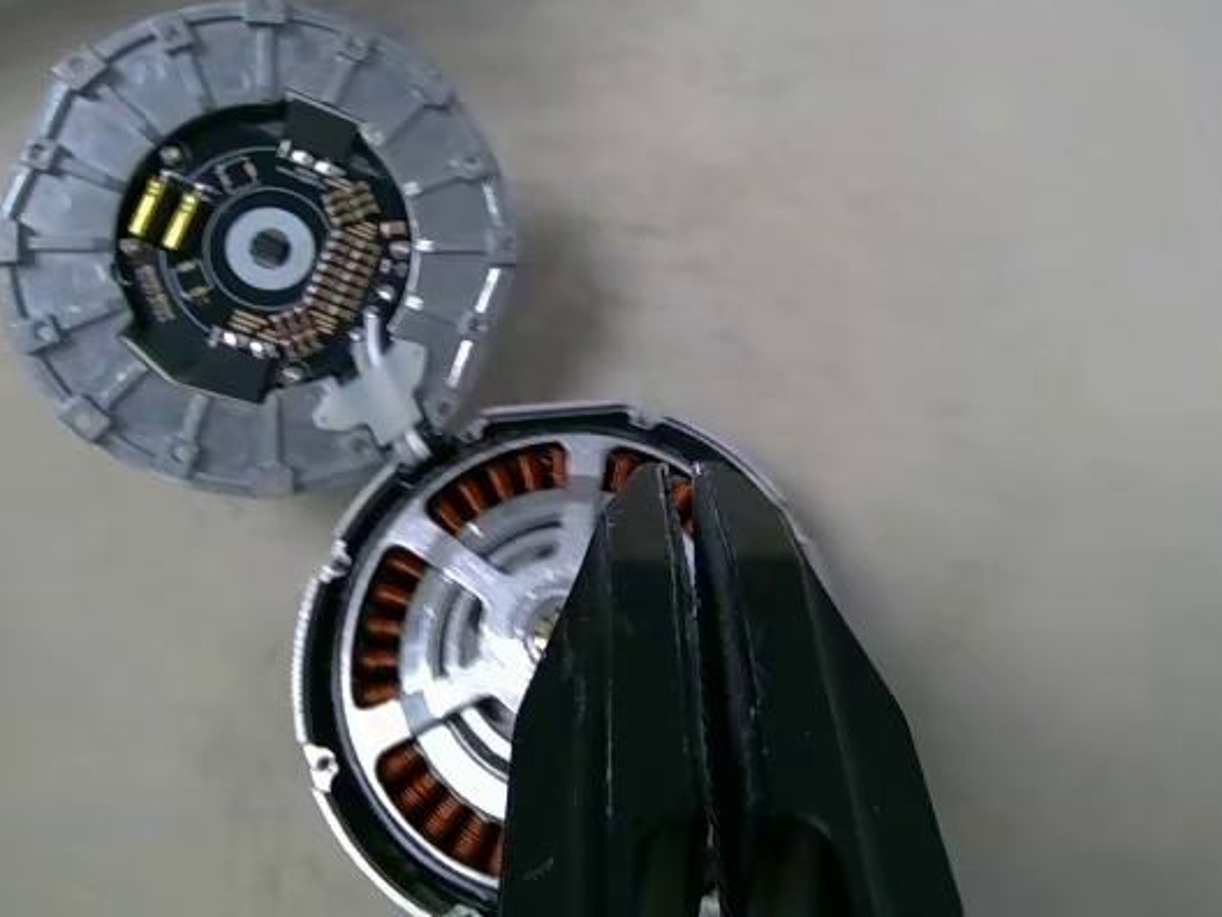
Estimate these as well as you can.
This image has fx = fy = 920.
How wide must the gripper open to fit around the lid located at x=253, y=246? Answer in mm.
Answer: Approximately 83 millimetres.
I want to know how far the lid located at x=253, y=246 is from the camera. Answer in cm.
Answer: Around 16.0 centimetres.
